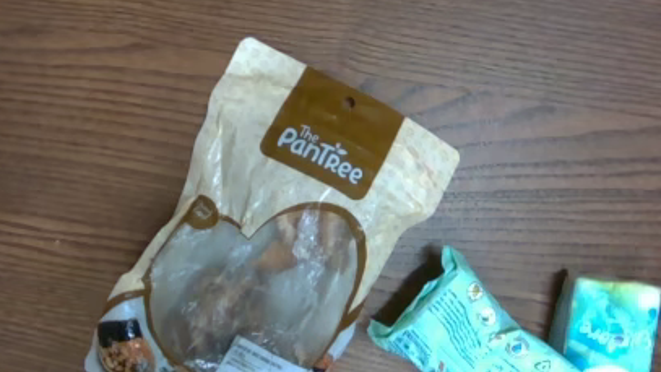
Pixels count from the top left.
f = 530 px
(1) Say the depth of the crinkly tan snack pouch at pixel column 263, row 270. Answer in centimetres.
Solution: 30.8 centimeters.
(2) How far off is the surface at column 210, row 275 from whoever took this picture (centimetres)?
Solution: 30.7 centimeters.
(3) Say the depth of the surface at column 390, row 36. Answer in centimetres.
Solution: 34.6 centimeters.
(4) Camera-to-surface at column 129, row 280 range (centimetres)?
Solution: 30.5 centimeters.
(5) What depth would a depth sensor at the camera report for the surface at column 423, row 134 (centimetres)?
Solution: 33.3 centimeters.
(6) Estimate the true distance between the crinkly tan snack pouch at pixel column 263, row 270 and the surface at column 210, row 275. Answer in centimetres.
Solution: 3.2 centimeters.
